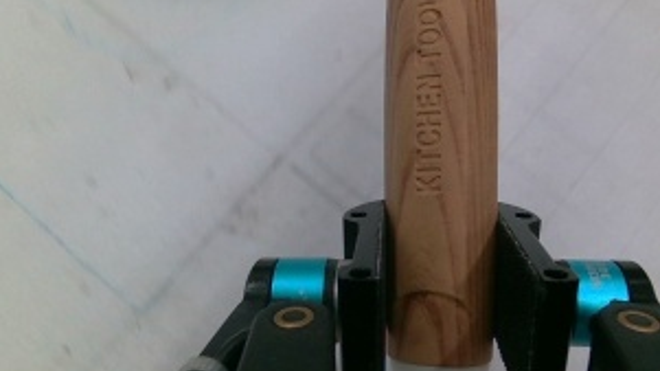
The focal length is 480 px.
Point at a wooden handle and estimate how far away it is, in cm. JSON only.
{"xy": [439, 148], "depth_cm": 8.2}
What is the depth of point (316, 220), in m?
0.144
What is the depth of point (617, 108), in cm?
15.4
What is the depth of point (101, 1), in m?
0.161
